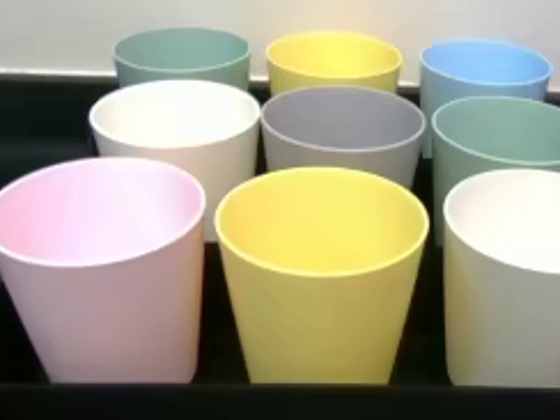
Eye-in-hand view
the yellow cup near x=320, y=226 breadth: 2.6in
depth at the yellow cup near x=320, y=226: 11.6in
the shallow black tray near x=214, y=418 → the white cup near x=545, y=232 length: 5.8in
